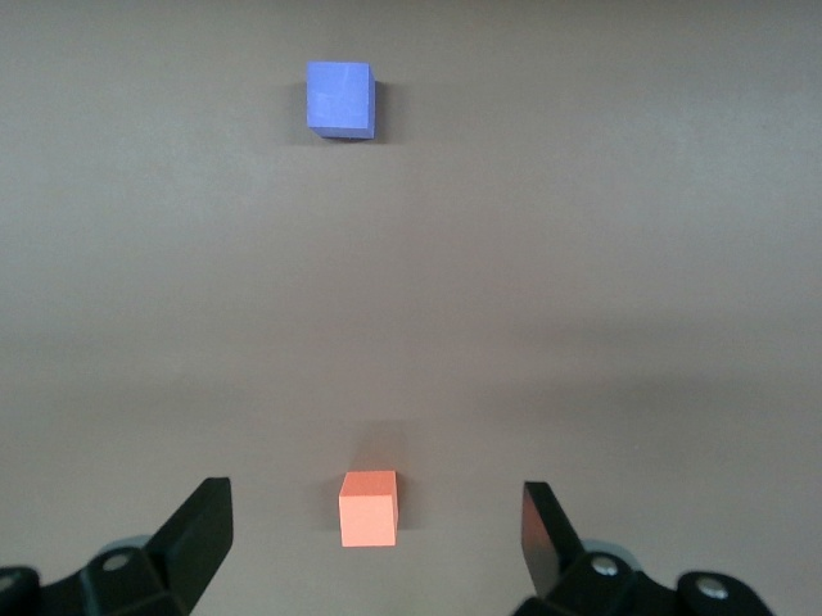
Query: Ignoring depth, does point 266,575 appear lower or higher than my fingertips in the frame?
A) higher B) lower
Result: B) lower
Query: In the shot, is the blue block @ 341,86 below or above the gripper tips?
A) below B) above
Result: B) above
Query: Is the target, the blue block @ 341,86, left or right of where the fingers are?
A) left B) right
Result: A) left
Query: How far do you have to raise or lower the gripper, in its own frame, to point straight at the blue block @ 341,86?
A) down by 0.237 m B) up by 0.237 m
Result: B) up by 0.237 m
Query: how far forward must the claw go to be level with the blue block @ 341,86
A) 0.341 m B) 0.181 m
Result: A) 0.341 m
